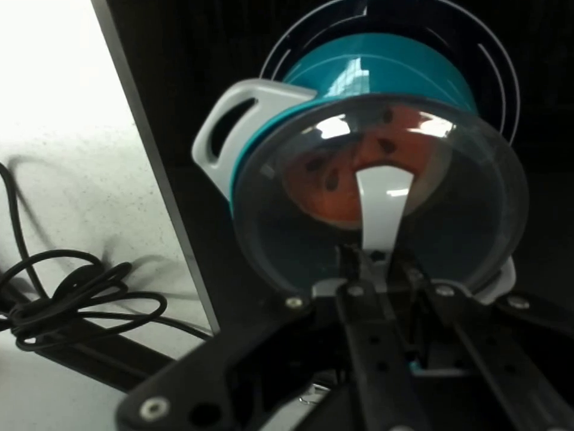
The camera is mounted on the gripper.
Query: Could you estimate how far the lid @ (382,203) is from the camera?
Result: 15.2 cm
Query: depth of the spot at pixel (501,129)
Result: 23.0 cm
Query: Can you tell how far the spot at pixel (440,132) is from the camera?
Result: 14.7 cm
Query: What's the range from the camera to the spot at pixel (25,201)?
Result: 36.5 cm
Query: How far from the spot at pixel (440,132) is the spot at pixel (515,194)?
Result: 3.9 cm
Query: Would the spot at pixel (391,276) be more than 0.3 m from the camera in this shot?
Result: no
